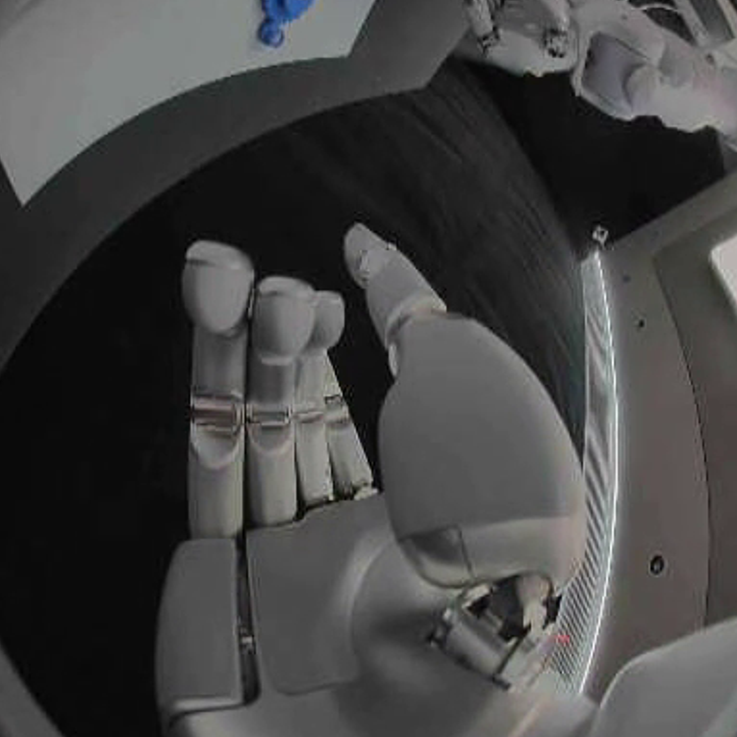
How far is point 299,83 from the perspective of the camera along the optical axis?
23.5 centimetres

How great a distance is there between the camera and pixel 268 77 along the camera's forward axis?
19.3cm

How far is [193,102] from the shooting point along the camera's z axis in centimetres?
14.7

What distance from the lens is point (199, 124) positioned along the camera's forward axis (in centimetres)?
17.0

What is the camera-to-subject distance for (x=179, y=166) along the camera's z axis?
0.189 meters

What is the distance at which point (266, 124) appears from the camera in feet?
0.828

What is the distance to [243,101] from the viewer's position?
19.4cm
